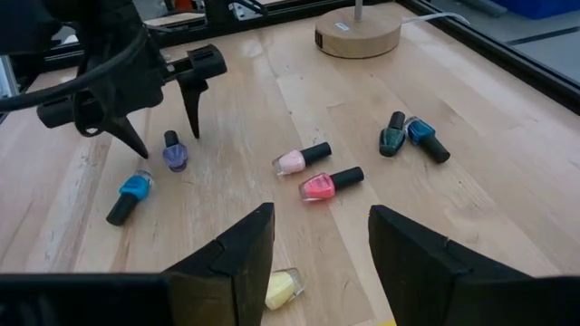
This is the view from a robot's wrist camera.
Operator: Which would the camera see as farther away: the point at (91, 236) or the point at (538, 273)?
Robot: the point at (91, 236)
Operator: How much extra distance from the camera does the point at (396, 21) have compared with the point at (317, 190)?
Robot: 20.0 centimeters
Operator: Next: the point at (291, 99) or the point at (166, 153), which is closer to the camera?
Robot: the point at (166, 153)
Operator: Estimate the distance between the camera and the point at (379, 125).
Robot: 34.4 centimeters
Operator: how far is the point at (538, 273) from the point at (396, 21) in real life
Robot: 40.6 centimeters
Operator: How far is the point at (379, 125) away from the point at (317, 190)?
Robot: 12.9 centimeters
